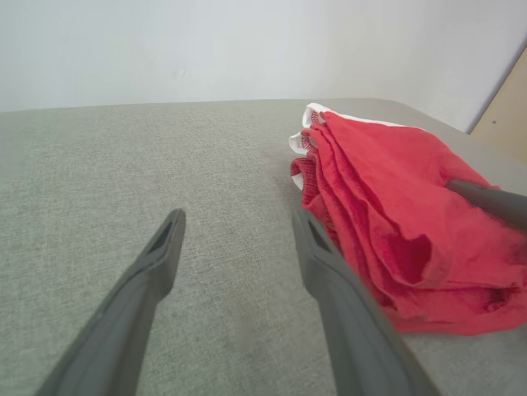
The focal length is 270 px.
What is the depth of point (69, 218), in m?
0.172
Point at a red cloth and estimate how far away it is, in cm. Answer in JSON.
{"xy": [431, 279], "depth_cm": 14.0}
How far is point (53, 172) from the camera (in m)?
0.204
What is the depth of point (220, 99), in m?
0.593
